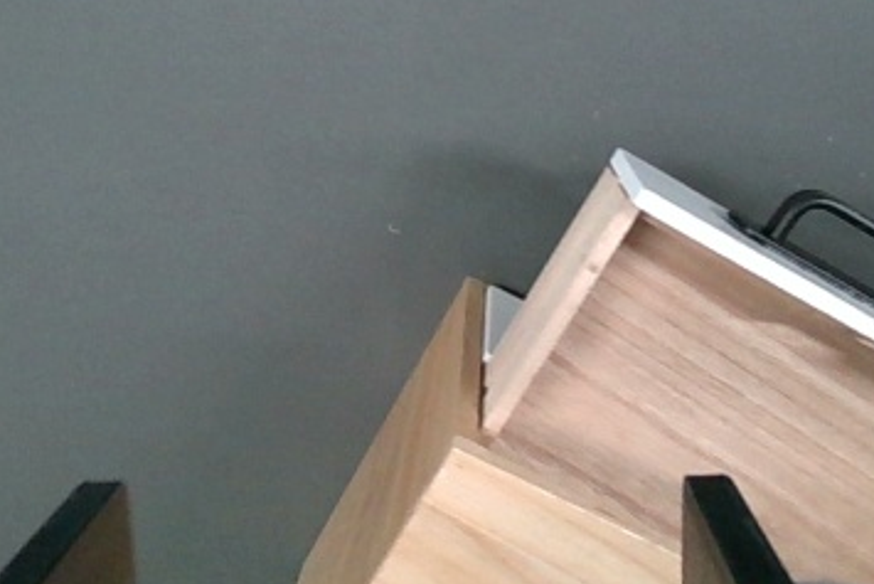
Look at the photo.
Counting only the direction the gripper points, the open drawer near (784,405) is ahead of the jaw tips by 330 millimetres.
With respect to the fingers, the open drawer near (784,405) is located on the right.
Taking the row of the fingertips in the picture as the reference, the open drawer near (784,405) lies above it.
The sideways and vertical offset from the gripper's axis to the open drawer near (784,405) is 174 millimetres right and 85 millimetres down.
